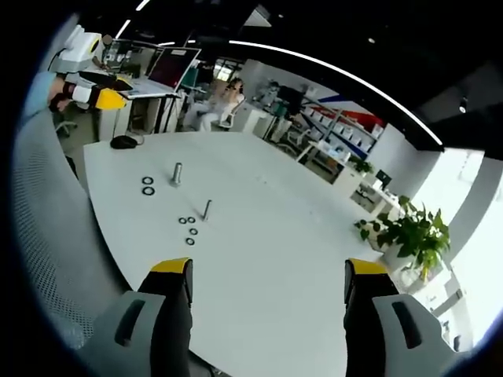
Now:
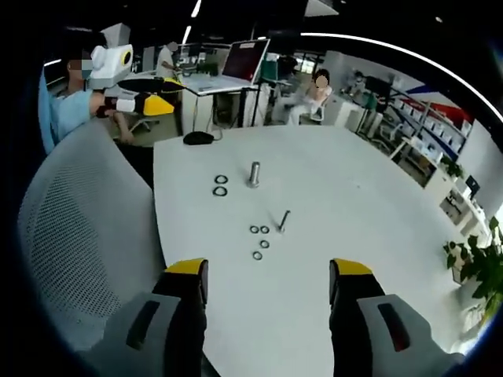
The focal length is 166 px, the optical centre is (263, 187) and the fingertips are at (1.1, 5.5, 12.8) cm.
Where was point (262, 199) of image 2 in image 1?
[185, 195]
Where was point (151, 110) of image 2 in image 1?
[106, 103]
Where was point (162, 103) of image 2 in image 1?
[117, 97]
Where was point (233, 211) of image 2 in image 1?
[162, 207]
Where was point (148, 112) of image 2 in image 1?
[101, 105]
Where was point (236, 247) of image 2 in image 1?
[169, 237]
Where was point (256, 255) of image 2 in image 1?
[189, 241]
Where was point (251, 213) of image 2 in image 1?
[177, 208]
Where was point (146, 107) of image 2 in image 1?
[100, 100]
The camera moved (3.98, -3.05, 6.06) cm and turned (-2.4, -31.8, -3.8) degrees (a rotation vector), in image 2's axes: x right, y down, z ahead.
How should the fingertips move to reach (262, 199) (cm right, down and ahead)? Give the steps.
In image 1: (185, 195)
Lens distortion: too large to triangulate
Depth ~ 39.4 cm
Right of the camera ~ -0.1 cm
Down from the camera ~ 2.7 cm
From the fingertips = (right, down, depth) - fingertips = (-0.1, 2.7, 39.4) - (1.1, 5.5, 12.8) = (-1.2, -2.8, 26.6) cm
Would closing now pinch that exact spot? no
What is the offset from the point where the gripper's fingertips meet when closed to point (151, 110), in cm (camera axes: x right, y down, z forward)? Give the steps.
In image 1: (106, 103)
Lens distortion: too large to triangulate
Depth ~ 18.6 cm
Right of the camera ~ -16.7 cm
Down from the camera ~ -11.6 cm
From the fingertips = (right, down, depth) - fingertips = (-16.7, -11.6, 18.6) - (1.1, 5.5, 12.8) = (-17.8, -17.1, 5.8) cm
Would closing now pinch that exact spot? no
